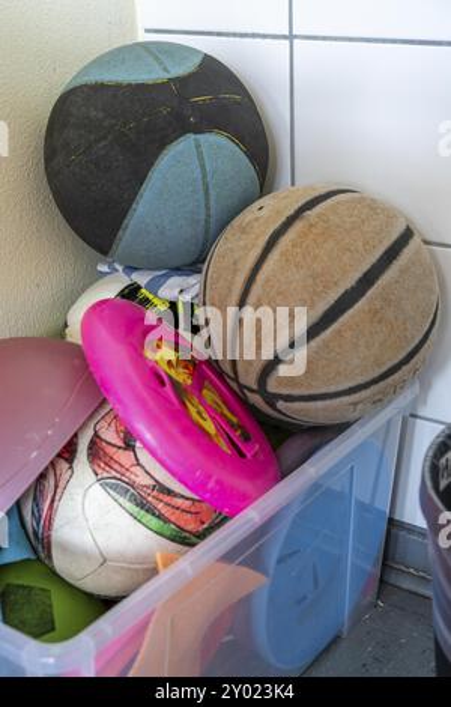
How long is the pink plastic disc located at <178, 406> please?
Roughly 0.25 meters at its longest.
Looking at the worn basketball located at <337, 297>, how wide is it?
Close to 0.24 meters.
